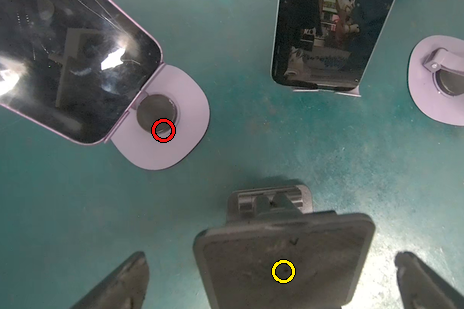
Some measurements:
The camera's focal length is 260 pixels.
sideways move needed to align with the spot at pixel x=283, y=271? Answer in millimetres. right 6 millimeters
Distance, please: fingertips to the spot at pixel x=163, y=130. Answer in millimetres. 160 millimeters
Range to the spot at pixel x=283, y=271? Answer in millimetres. 105 millimeters
